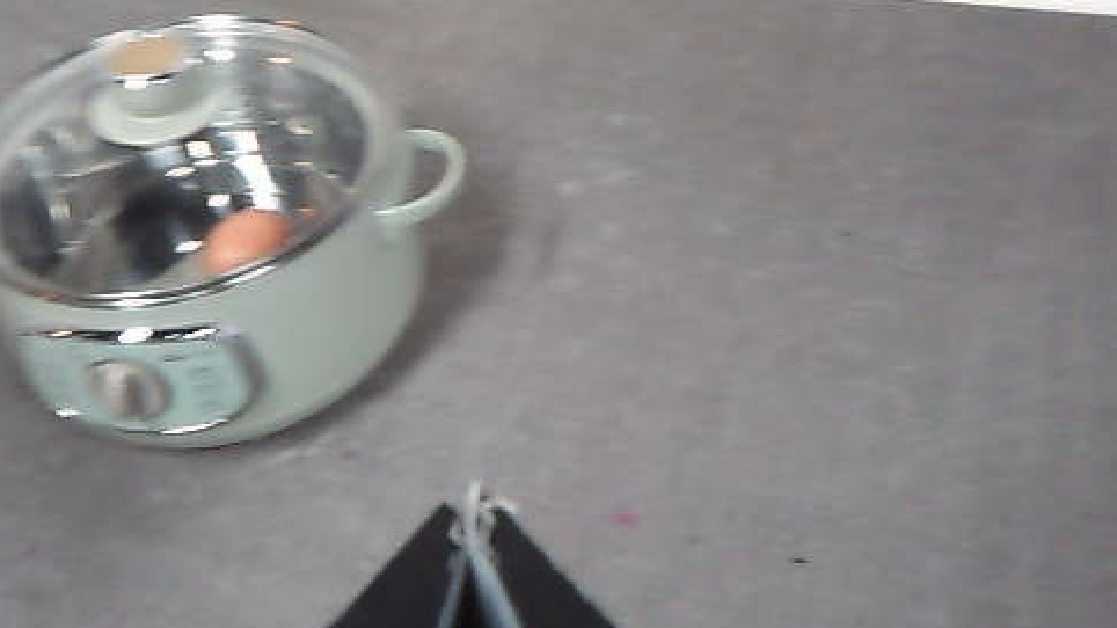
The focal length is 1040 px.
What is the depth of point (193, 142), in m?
0.617
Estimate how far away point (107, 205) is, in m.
0.620
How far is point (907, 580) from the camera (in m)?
0.506
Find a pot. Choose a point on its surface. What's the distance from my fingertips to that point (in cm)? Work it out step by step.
Where the fingertips would meet: pixel (478, 527), depth: about 13.4 cm
Pot: pixel (309, 330), depth: about 52.9 cm
Ahead = object depth - fingertip depth = 52.9 - 13.4 = 39.5 cm
Right of the fingertips: about -8.6 cm
Down from the fingertips: about -2.4 cm
Distance = sqrt(ahead^2 + right^2 + down^2) = sqrt(39.5^2 + (-8.6)^2 + (-2.4)^2) = 40.5 cm
